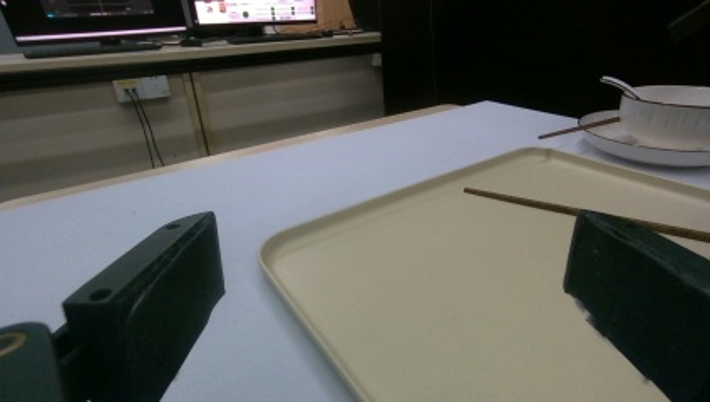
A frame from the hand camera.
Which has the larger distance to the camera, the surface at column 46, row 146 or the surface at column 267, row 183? the surface at column 46, row 146
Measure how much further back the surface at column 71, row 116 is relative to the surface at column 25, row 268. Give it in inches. 36.5 inches
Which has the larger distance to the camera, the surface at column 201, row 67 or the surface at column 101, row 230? the surface at column 201, row 67
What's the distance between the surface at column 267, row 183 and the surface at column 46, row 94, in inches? 47.8 inches
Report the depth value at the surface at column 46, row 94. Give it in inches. 45.9 inches
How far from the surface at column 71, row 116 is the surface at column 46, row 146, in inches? 5.1 inches
